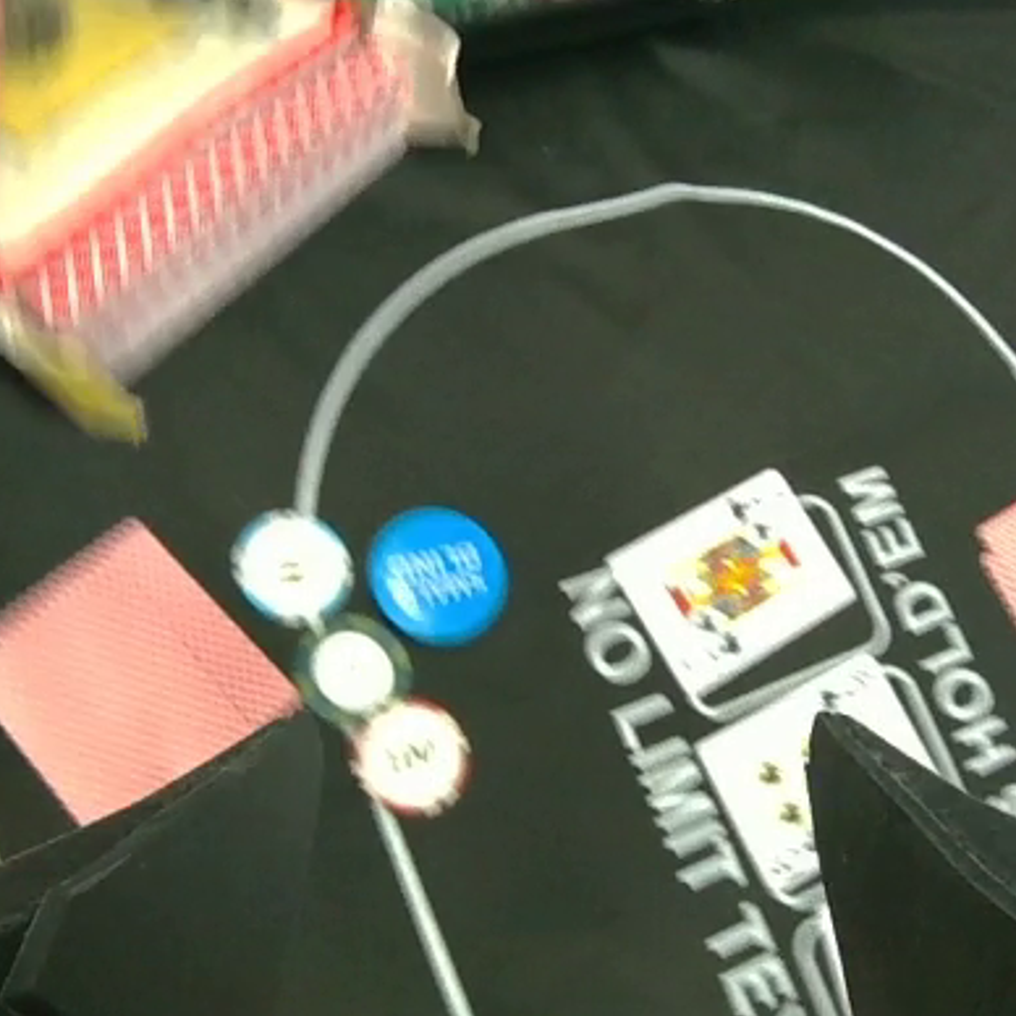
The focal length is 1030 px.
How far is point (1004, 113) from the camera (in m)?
0.519
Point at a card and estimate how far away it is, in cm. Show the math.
Location: (734, 580)
Opposite edges: (691, 512), (775, 651)
Span in the image = √((775 − 691)² + (651 − 512)²) = 162 px
Real span ≈ 6.6 cm
Depth = focal length × real span ÷ span in the image = 1030 × 6.6 ÷ 162 = 42.0 cm
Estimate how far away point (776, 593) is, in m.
0.424
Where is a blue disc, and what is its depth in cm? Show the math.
Location: (438, 566)
Opposite edges: (370, 577), (506, 577)
Span in the image = 506 − 370 = 136 px
Real span ≈ 5.1 cm
Depth = focal length × real span ÷ span in the image = 1030 × 5.1 ÷ 136 = 38.6 cm
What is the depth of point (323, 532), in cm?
38.4
